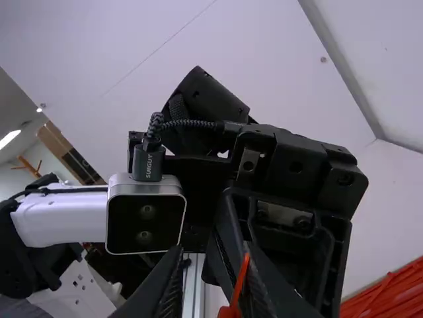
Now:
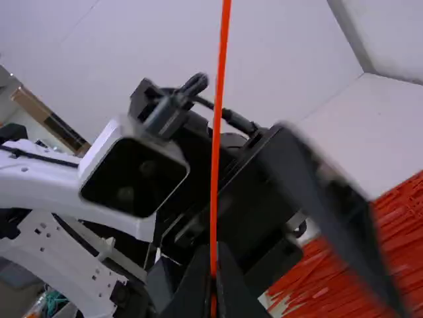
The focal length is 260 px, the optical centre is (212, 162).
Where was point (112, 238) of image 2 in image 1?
[118, 284]
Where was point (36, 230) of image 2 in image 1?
[74, 282]
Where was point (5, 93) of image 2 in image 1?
[29, 128]
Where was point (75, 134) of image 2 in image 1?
[91, 170]
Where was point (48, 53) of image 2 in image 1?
[87, 107]
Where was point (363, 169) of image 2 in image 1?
[380, 237]
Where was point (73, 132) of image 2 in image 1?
[89, 168]
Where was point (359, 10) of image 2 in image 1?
[370, 86]
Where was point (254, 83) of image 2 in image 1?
hidden
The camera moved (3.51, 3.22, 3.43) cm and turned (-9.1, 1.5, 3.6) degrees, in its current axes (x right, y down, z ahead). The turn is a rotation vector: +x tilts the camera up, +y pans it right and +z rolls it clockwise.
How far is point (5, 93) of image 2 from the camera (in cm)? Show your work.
In image 1: (29, 128)
Lens distortion: small
With the camera's turn undone = (29, 128) rotated by (9.1, -1.5, -3.6) degrees = (9, 96)
Parallax in x = 9 - 5 = 4 px, too small to triangulate
Depth ≈ 306.0 cm
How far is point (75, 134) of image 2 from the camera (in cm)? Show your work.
In image 1: (91, 170)
Lens distortion: small
With the camera's turn undone = (91, 170) rotated by (9.1, -1.5, -3.6) degrees = (81, 136)
Parallax in x = 81 - 75 = 6 px, too small to triangulate
Depth ≈ 261.1 cm
